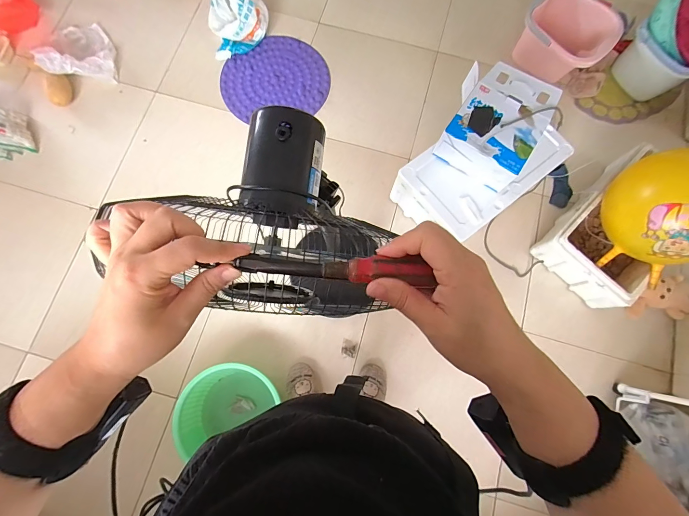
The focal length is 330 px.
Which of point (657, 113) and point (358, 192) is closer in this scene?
point (358, 192)

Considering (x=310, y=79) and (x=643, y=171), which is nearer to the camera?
(x=643, y=171)

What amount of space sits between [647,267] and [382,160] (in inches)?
41.57

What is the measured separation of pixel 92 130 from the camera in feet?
4.791

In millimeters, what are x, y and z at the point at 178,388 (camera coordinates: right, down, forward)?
(-618, 484, 1215)

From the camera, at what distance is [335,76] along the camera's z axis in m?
1.559

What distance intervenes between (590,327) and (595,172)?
0.664 m

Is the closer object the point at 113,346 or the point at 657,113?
the point at 113,346

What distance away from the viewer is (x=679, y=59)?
1277mm

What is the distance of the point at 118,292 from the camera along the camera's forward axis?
20.4 centimetres

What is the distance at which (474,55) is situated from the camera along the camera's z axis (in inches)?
62.06

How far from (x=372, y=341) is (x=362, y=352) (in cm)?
5.7

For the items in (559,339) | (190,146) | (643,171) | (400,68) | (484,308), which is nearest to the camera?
(484,308)

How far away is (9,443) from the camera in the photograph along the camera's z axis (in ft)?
0.648

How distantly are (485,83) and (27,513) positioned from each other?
138.4cm

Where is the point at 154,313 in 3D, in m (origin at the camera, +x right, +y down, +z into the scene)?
(-0.124, 0.036, 0.214)

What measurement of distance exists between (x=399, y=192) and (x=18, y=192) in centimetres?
158.9

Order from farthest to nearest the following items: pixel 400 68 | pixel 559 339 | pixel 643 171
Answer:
pixel 400 68 → pixel 559 339 → pixel 643 171

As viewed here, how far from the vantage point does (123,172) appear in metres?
1.439

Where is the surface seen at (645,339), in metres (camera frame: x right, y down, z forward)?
(1.159, 0.312, 1.259)

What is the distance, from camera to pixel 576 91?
152.5 centimetres

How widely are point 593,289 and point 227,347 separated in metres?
1.390

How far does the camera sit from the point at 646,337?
4.133 feet
